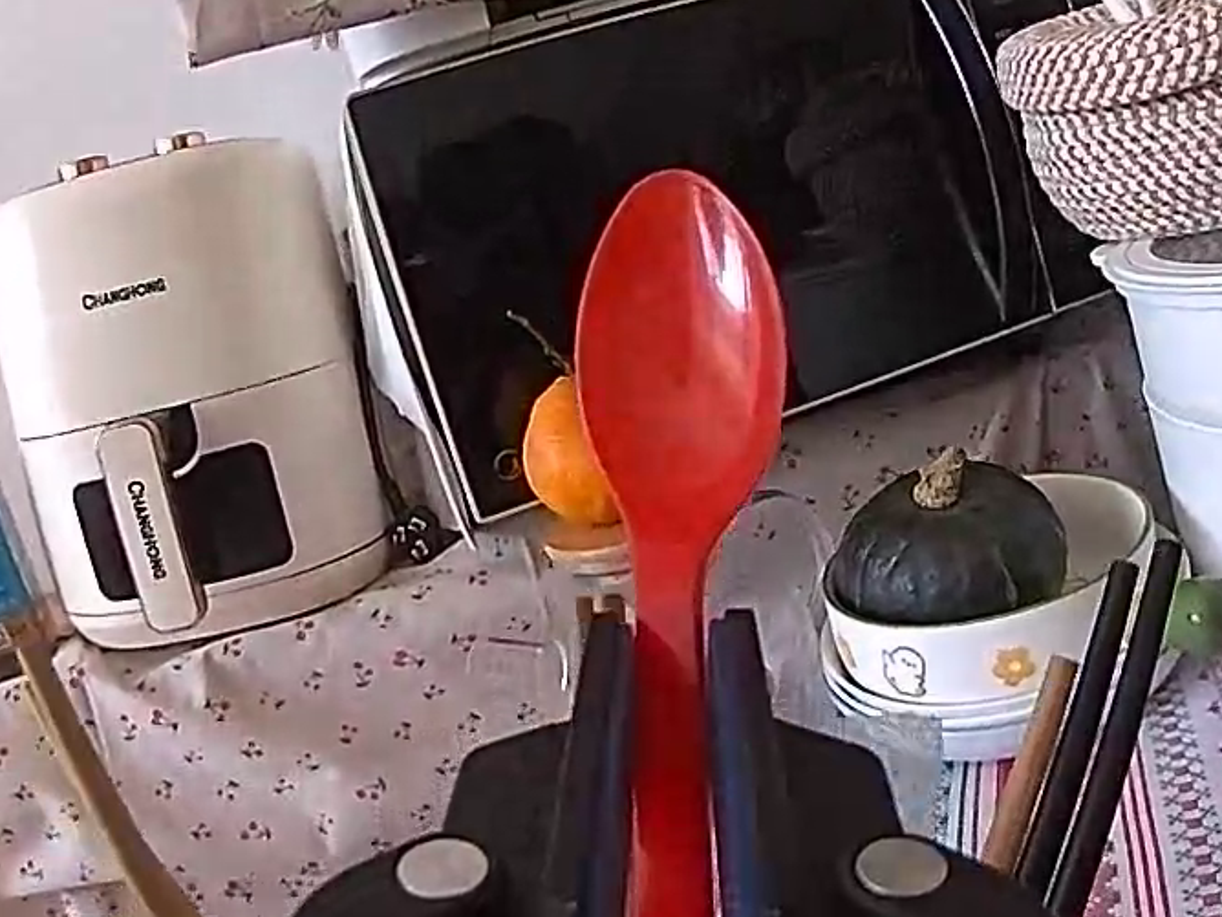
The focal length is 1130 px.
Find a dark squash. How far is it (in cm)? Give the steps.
Pixel: (952, 542)
Edges: (836, 548), (1061, 523)
Apparent span = √((1061 − 836)² + (548 − 523)²) = 226 px
Physical span ≈ 9.6 cm
Depth = focal length × physical span / apparent span = 1130 × 9.6 / 226 = 48.0 cm
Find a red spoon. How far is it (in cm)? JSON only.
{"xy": [677, 352], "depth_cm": 13.2}
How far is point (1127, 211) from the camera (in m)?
0.478
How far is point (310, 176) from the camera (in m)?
0.680
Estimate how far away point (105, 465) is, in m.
0.543
